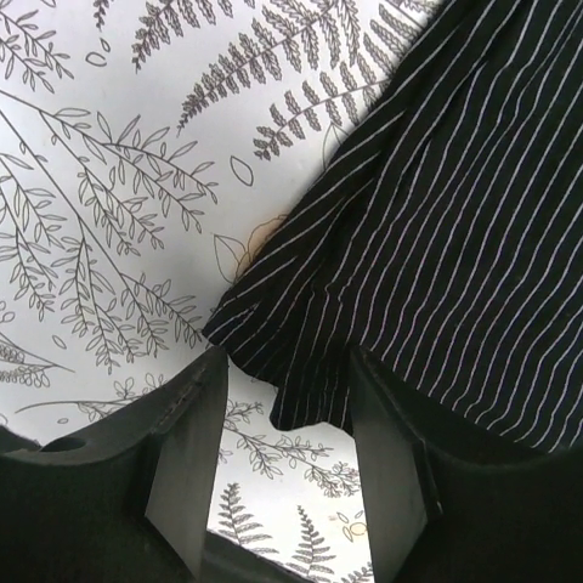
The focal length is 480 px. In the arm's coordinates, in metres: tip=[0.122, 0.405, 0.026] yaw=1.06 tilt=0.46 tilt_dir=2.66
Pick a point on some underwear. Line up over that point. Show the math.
Underwear: pixel (510, 219)
Going straight down, the gripper lands at: (287, 348)
Error right in the image ≈ 0.062 m
Error up in the image ≈ 0.044 m
Image right, in the arm's axes = (cos(yaw), sin(yaw)) = (cos(1.06), sin(1.06)) = (0.489, 0.872)
Image up, in the arm's axes = (-sin(yaw), cos(yaw)) = (-0.872, 0.489)
Move = error right × image right + error up × image up = 0.062 × (0.489, 0.872) + 0.044 × (-0.872, 0.489) = (-0.008, 0.076) m
Goal = tip + move = (0.122, 0.405) + (-0.008, 0.076) = (0.114, 0.481) m
Length of the move = √((-0.008)² + 0.076²) = 0.076 m
Lined up to begin with (within 0.02 m)? 0.076 ≥ 0.02, so no
